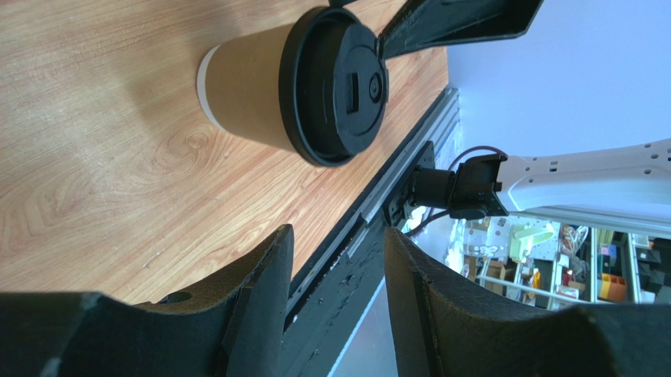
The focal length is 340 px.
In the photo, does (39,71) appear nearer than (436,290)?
No

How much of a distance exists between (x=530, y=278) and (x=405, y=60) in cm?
404.1

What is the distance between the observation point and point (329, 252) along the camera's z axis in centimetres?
39.1

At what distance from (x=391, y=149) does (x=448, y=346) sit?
0.443 meters

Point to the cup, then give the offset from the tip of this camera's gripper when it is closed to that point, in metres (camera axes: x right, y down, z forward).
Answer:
(252,87), offset (-0.047, -0.076, 0.035)

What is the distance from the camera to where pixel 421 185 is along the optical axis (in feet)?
1.758

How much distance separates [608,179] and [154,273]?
0.442 metres

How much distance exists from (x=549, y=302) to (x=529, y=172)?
396.1 centimetres

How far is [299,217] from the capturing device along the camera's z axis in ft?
1.082

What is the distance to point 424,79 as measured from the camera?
56.6cm

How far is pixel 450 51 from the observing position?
27.28 inches

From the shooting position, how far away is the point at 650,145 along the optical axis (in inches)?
13.96

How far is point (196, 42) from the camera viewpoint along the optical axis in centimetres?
21.6

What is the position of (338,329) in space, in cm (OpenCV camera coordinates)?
(-0.2, 16.9, 41.5)

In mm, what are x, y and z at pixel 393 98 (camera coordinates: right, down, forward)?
(74, -131, 475)

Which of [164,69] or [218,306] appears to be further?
[164,69]

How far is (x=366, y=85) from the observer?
0.639 feet

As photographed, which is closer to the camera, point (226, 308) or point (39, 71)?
point (226, 308)
